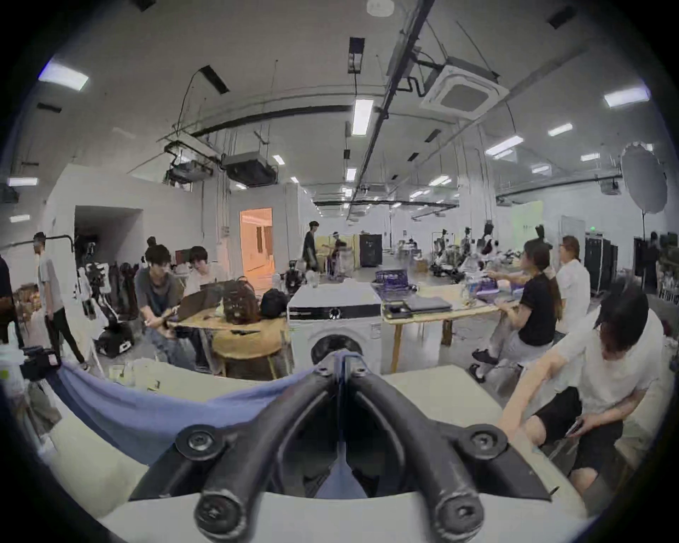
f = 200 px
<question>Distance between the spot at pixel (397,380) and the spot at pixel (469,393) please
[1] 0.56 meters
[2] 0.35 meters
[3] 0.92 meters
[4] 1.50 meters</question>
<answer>2</answer>
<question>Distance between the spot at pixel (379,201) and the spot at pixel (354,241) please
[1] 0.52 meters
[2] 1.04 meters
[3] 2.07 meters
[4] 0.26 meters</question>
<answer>3</answer>
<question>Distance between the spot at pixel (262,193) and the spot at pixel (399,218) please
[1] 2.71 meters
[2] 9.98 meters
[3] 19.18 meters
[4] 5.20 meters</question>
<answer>4</answer>
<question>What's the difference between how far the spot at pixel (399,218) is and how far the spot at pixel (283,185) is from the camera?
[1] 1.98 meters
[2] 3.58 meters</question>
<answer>1</answer>
